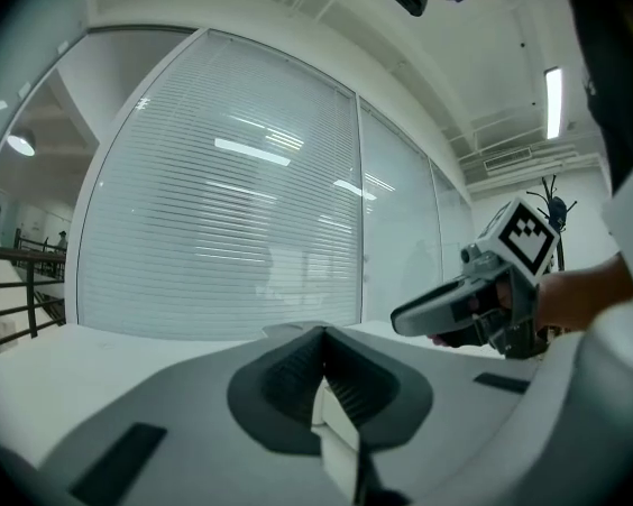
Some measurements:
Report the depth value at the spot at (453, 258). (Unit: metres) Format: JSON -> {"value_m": 1.546}
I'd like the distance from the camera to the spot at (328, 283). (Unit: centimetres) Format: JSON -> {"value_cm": 69.4}
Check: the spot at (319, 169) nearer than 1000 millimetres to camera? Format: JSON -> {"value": true}
